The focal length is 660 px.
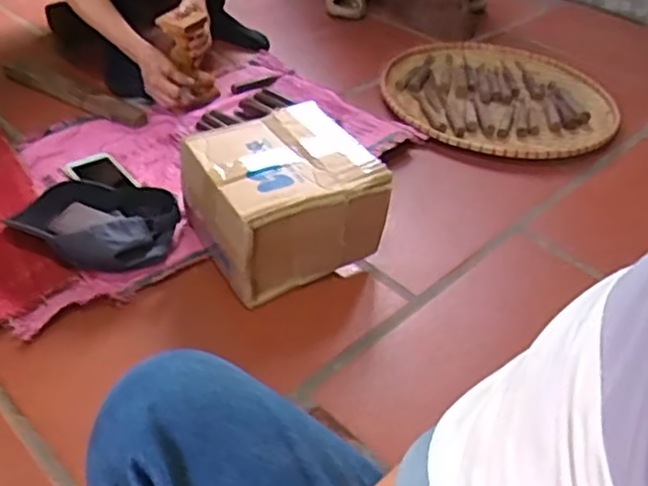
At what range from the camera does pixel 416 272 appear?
3.316 ft

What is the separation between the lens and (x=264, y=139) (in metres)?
0.963

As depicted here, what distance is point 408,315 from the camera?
0.920 metres

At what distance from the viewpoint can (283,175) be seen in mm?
899

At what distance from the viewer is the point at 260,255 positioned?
86.6cm

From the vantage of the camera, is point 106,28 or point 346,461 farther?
point 106,28

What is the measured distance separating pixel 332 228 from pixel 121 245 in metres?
0.287

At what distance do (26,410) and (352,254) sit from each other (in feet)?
1.519

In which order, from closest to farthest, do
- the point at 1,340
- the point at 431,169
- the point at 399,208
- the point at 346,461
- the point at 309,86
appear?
the point at 346,461
the point at 1,340
the point at 399,208
the point at 431,169
the point at 309,86

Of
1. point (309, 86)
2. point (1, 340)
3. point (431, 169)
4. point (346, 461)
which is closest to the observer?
point (346, 461)

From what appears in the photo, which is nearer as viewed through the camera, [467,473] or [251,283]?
[467,473]

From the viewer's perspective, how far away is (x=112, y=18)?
124.3 centimetres

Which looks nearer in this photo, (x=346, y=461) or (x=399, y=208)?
(x=346, y=461)

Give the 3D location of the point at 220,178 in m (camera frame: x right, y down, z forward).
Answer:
(-0.141, -0.088, 0.897)

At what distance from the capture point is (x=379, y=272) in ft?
3.284

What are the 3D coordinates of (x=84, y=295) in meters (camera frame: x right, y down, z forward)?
(-0.331, 0.072, 0.908)

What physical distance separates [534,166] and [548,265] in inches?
10.64

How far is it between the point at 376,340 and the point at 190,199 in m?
0.361

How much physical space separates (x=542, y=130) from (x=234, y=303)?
2.522 ft

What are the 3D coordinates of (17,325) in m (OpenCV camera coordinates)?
(-0.399, 0.107, 0.859)

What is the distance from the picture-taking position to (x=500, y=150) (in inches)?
49.02

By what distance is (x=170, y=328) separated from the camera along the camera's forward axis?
0.869 m

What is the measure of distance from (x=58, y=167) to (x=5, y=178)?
8.5 centimetres
